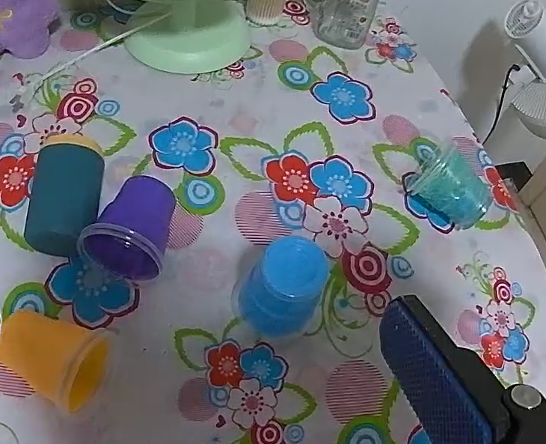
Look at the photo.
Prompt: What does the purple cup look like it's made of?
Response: It looks like plastic.

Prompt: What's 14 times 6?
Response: 14 times 6 is 84.

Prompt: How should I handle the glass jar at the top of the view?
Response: Grip it gently but firmly around the sides, since glass can break if squeezed or dropped.

Prompt: Estimate the distance from the camera to pixel (47, 29). No need to be exact.
Response: 52 cm, roughly.

Prompt: camera distance: pixel (133, 38) less than pixel (10, 381)? (yes/no)
Response: No.

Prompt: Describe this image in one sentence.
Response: Several colorful cups and a few other items sit on a table with a floral tablecloth, with a dark gripper part visible at the lower right.

Prompt: Is pixel (46, 75) more remote from the camera than the tipped orange cup at pixel (51, 359)? (yes/no)
Response: Yes.

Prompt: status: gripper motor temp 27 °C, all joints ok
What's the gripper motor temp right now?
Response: 27 °C

